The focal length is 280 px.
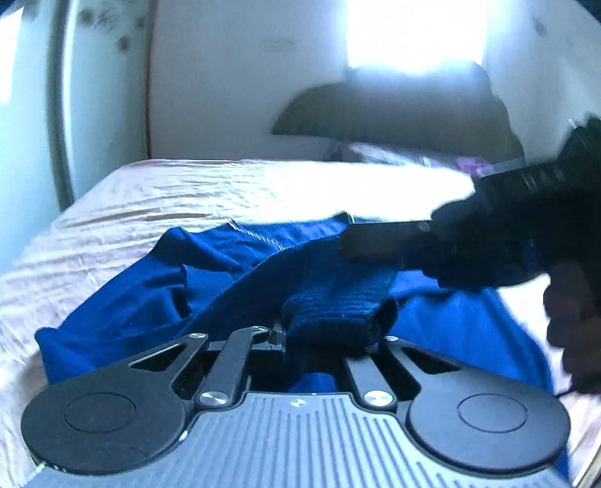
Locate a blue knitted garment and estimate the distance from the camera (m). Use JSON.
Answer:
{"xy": [150, 285], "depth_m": 0.239}

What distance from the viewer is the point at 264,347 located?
90mm

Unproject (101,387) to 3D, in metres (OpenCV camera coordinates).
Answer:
(-0.053, 0.037, 0.056)

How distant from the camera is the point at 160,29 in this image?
1057 millimetres

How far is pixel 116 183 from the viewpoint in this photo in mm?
543

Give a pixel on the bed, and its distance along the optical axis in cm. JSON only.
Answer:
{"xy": [113, 210], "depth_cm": 40.7}

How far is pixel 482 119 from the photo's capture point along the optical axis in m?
1.549

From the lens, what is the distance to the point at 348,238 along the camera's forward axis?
12.2 cm

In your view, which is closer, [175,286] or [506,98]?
[175,286]

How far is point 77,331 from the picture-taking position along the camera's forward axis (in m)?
0.179

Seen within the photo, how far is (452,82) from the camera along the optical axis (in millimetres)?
1399

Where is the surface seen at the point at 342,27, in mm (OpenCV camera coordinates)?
(259, -1300, 1223)

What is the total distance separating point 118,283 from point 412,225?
268mm

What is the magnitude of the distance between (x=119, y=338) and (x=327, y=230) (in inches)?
11.79

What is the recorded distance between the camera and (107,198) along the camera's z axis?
1.501 feet

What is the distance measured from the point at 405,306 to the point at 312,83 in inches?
59.86

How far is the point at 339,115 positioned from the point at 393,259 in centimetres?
158.7

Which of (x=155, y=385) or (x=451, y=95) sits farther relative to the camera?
(x=451, y=95)

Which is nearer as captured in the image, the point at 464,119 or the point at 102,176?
the point at 102,176
